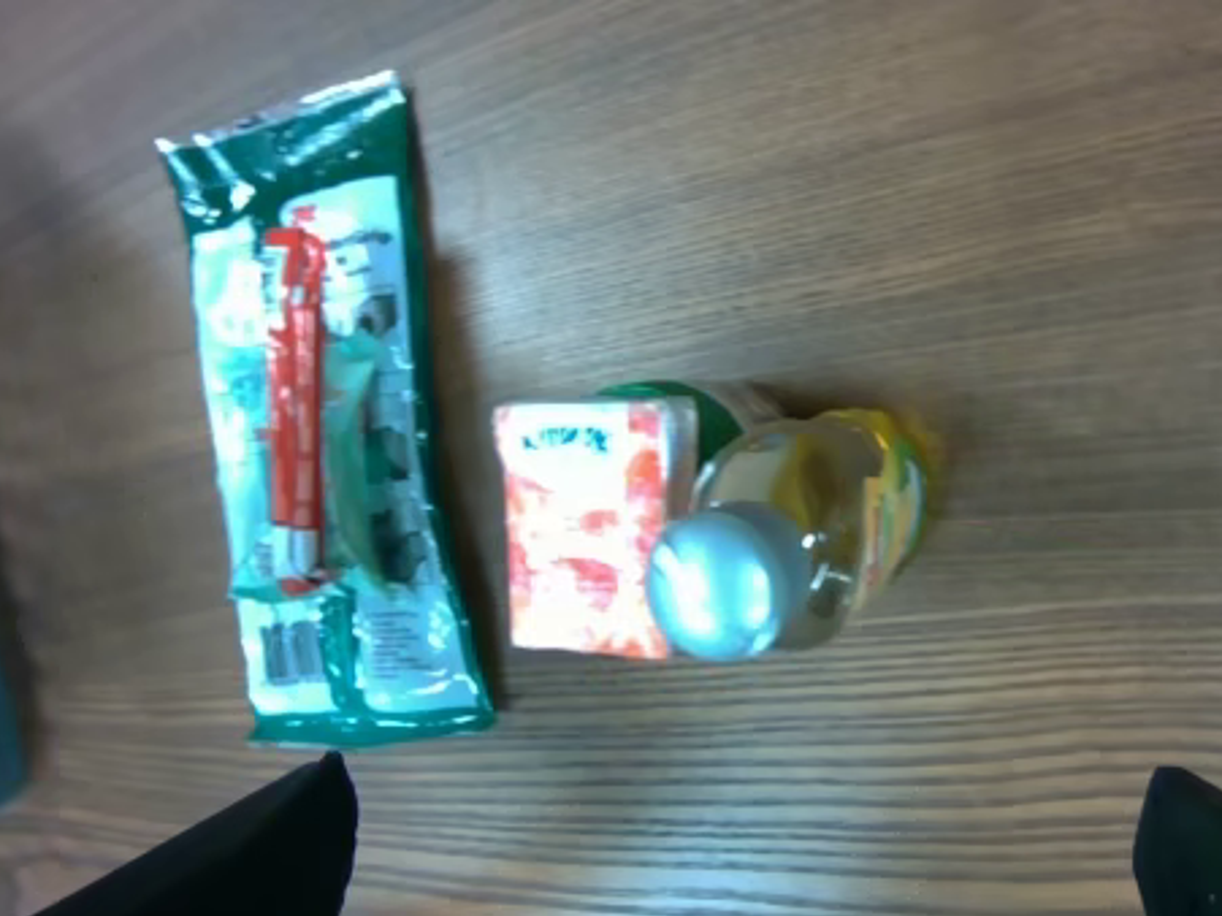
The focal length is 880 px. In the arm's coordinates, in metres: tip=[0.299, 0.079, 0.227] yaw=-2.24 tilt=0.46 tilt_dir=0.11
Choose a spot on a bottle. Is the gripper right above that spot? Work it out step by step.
Bottle: at (792, 543)
Where the gripper would land: (961, 517)
Gap right in the picture ≈ -0.022 m
Gap up in the picture ≈ 0.013 m (measured in the arm's xy plane; from this camera angle, the point appears below the landing spot)
Picture right, in the arm's axes = (cos(yaw), sin(yaw)) = (cos(-2.24), sin(-2.24)) = (-0.620, -0.784)
Picture up, in the arm's axes = (-sin(yaw), cos(yaw)) = (0.784, -0.620)
Move = gap right × picture right + gap up × picture up = -0.022 × (-0.620, -0.784) + 0.013 × (0.784, -0.620) = (0.024, 0.009) m
Target = tip + move = (0.299, 0.079) + (0.024, 0.009) = (0.323, 0.088) m
Distance to move = √(0.024² + 0.009²) = 0.026 m
Lined up (within 0.02 m)? 0.026 ≥ 0.02, so no
